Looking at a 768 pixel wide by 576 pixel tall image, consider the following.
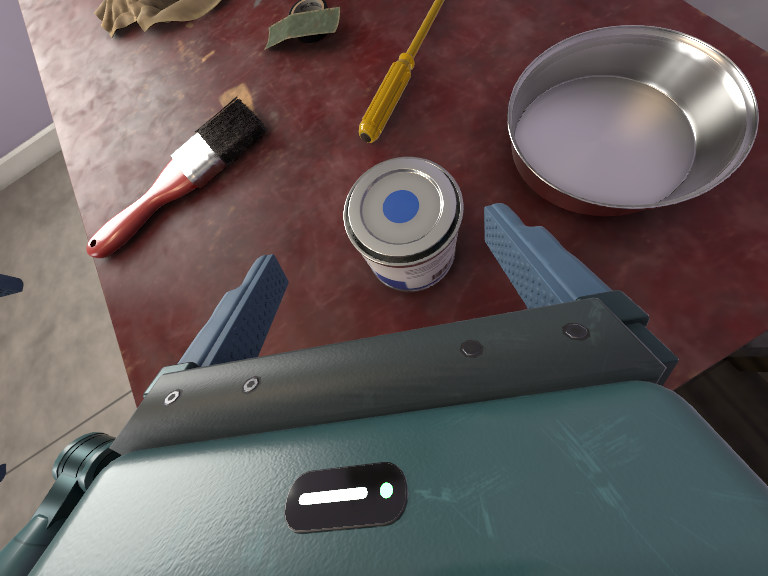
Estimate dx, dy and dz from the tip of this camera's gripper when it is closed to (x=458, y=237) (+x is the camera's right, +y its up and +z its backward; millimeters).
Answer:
(65, 20, -85)

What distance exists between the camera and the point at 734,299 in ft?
0.632

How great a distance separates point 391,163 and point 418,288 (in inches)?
3.71

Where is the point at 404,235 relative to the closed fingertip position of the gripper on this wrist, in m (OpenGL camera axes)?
(0.015, 0.009, -0.015)

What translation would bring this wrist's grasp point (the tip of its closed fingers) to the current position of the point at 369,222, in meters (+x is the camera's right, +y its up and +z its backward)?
(-0.006, 0.018, -0.021)

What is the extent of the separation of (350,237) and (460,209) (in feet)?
0.223

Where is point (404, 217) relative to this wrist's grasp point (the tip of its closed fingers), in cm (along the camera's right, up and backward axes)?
(1.5, 2.0, -1.7)

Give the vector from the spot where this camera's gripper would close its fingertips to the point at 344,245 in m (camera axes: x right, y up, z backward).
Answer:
(-0.033, 0.016, -0.102)

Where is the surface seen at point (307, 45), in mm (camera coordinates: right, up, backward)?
(-87, 275, -320)

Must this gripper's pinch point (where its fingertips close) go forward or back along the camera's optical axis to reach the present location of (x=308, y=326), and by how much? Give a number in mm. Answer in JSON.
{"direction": "forward", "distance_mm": 90}

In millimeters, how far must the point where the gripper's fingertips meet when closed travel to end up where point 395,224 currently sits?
26

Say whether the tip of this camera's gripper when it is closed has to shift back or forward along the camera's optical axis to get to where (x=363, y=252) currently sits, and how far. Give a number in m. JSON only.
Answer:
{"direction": "forward", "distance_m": 0.019}

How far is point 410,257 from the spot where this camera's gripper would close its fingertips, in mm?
26

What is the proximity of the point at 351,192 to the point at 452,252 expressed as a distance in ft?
0.262

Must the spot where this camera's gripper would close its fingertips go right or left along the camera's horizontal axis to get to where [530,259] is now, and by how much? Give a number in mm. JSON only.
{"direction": "right", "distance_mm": 54}

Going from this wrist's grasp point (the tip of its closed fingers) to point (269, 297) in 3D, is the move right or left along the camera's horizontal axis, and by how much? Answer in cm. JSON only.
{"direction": "left", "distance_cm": 5.3}

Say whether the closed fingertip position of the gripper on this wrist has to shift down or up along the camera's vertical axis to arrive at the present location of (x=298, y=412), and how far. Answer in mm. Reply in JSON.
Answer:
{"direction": "down", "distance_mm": 47}

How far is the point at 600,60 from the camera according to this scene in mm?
227

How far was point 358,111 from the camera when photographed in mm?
285

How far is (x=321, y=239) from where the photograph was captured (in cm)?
25.8
